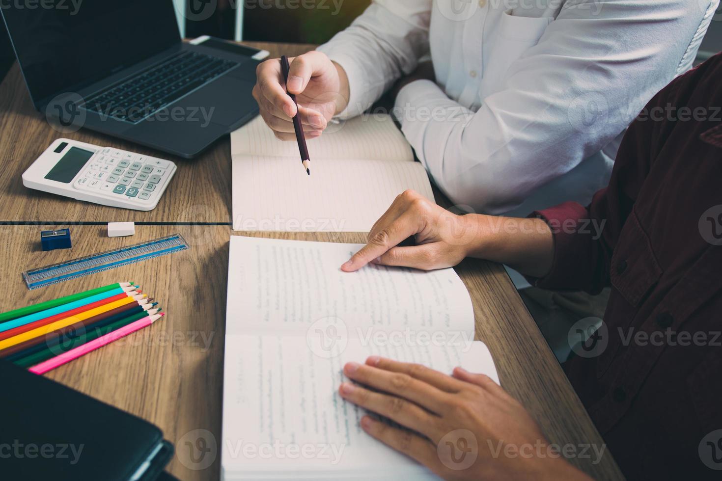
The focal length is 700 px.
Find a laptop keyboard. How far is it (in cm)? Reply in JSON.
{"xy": [158, 87], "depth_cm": 87.7}
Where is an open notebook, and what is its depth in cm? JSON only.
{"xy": [332, 181], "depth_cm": 78.0}
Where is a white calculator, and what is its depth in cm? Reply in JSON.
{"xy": [100, 174], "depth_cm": 72.8}
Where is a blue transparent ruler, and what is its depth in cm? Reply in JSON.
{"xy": [103, 261], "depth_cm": 65.1}
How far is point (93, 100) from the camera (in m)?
0.829
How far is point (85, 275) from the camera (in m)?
0.636
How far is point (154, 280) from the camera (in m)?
0.642
